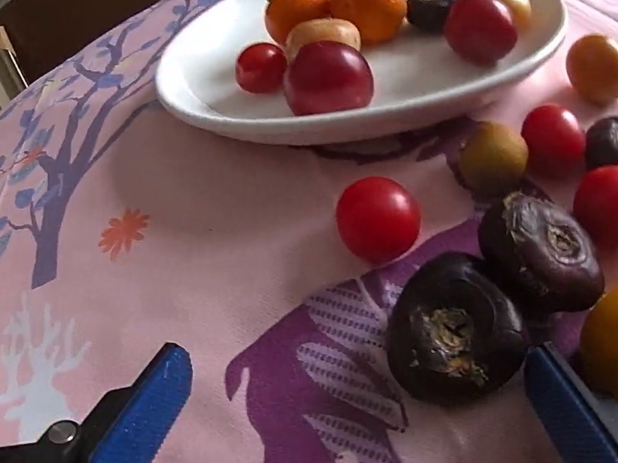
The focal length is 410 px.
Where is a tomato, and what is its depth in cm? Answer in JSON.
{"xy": [378, 215], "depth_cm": 13.5}
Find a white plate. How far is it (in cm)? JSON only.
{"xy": [422, 81], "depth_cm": 20.0}
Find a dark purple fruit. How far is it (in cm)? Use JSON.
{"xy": [617, 140], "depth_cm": 13.9}
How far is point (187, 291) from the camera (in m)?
0.157
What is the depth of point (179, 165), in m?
0.206
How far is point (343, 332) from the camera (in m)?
0.137
